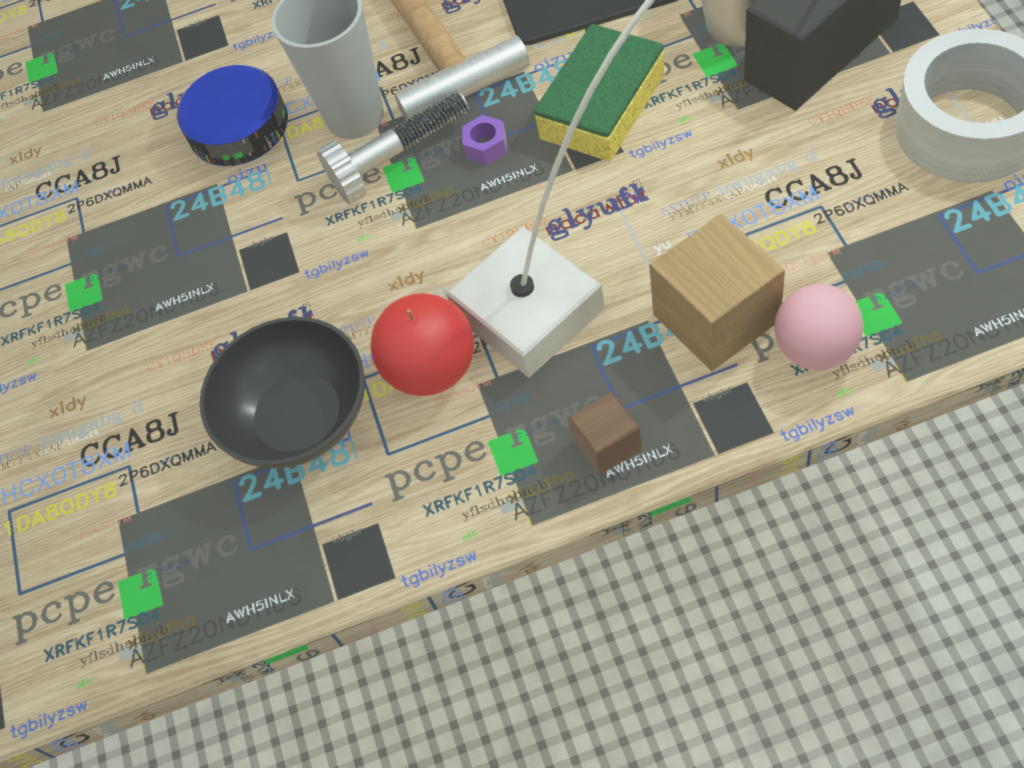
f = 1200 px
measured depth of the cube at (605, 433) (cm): 77.1
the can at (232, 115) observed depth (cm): 95.9
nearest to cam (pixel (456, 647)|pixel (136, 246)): pixel (136, 246)
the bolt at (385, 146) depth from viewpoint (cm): 92.4
